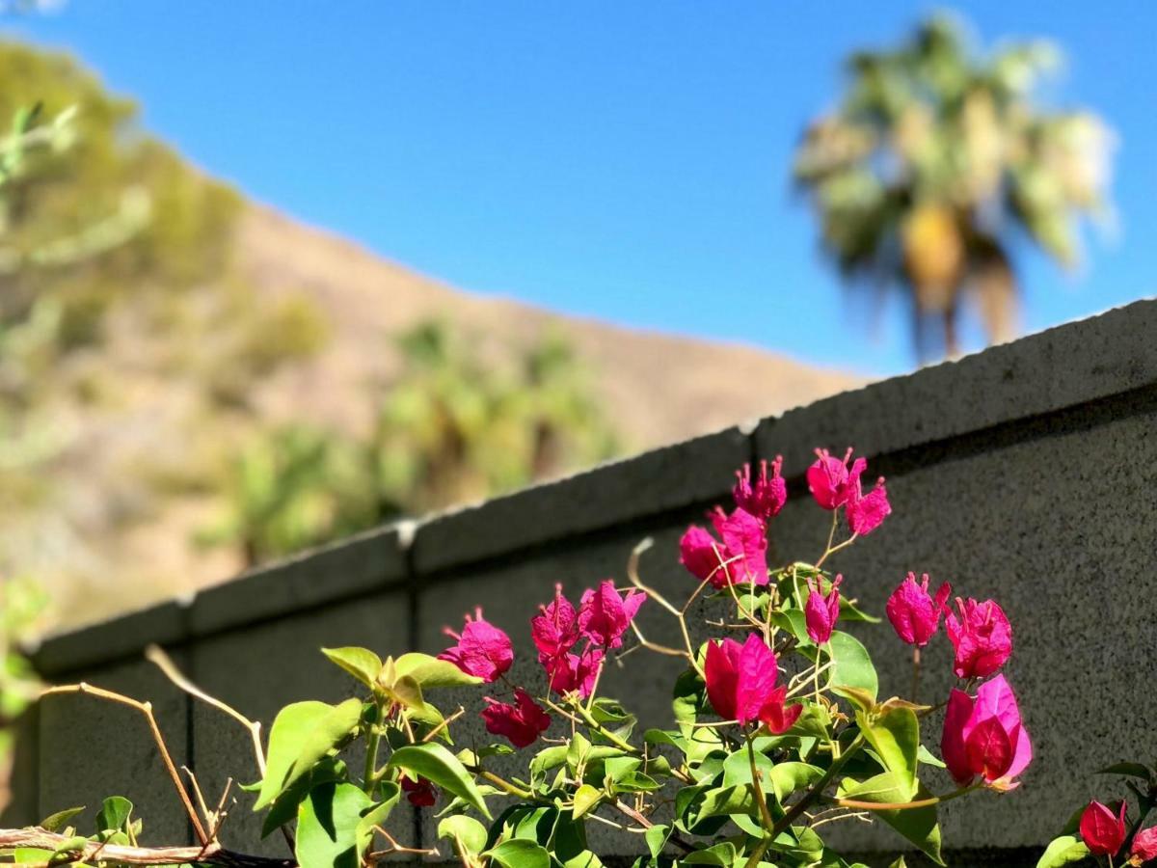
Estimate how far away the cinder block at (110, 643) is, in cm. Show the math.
Endpoints: (33, 664), (186, 616)
True size ≈ 36.7 cm
Size in the image = sqrt((186 - 33)^2 + (664 - 616)^2) = 160 px
Focal length ≈ 1410 px
Depth = focal length * true size / size in the image = 1410 * 36.7 / 160 = 323.4 cm
